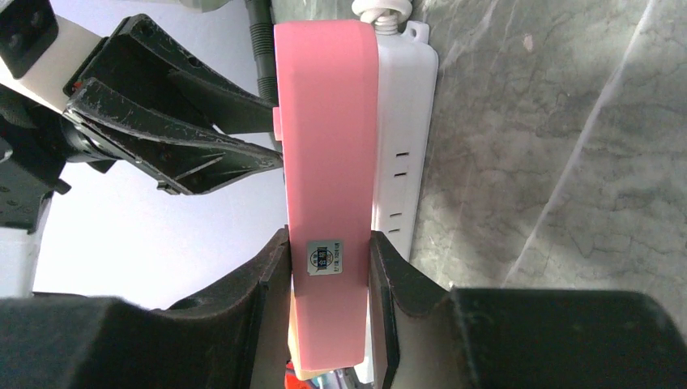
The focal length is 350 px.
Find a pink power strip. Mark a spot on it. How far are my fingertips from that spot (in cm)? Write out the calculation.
Where the fingertips would meet: at (336, 237), depth ≈ 14.9 cm
Pink power strip: at (327, 65), depth ≈ 10.2 cm
Forward = object depth − fingertip depth = 10.2 − 14.9 = -4.7 cm
Right of the fingertips ≈ -0.1 cm
Down from the fingertips ≈ -5.6 cm
Distance = √(forward² + right² + down²) = √((-4.7)² + (-0.1)² + (-5.6)²) = 7.3 cm
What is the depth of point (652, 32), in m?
0.09
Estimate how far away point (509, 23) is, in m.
0.13
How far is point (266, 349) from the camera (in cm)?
9.2
